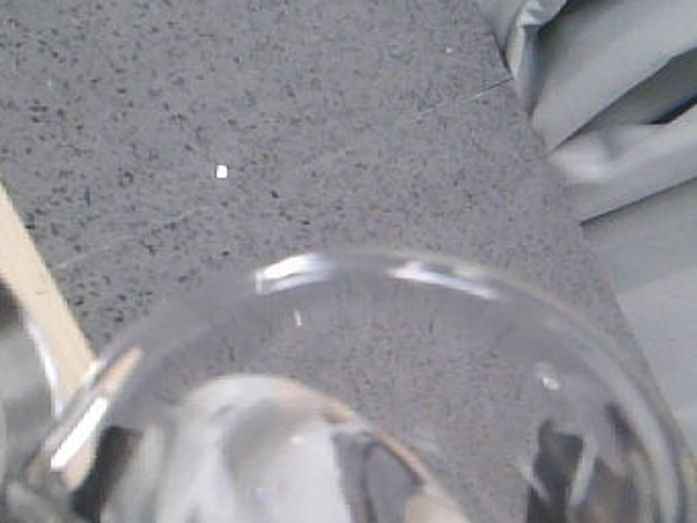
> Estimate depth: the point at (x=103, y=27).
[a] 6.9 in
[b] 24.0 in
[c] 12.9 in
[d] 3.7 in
c
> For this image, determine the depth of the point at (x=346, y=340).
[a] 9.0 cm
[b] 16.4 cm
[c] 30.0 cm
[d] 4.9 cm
a
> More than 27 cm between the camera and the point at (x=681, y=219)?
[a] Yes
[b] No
a
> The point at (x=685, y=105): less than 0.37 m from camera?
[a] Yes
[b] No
b
